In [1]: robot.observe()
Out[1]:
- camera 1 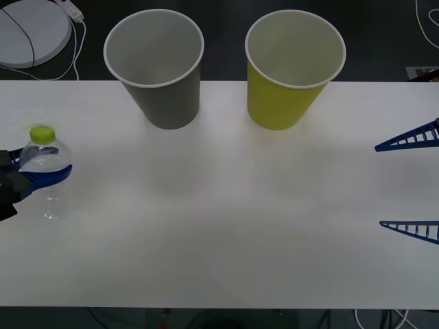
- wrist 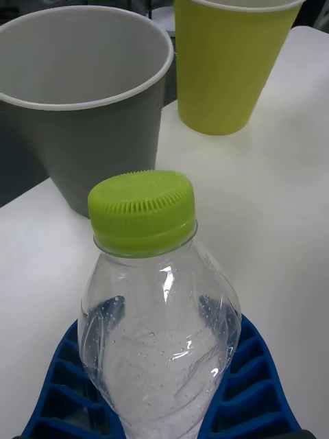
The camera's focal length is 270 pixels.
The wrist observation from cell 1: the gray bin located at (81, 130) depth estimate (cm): 25.7
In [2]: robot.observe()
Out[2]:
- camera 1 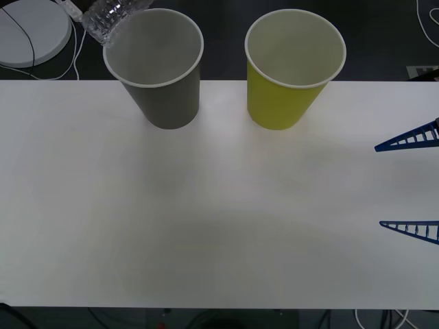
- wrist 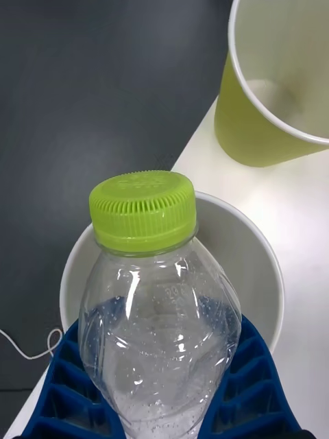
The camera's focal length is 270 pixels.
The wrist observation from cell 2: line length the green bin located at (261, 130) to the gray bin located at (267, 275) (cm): 14.9
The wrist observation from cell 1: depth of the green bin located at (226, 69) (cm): 42.5
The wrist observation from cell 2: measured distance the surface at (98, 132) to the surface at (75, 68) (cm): 32.0
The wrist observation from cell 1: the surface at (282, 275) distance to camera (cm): 40.1
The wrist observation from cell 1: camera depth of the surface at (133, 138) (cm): 30.1
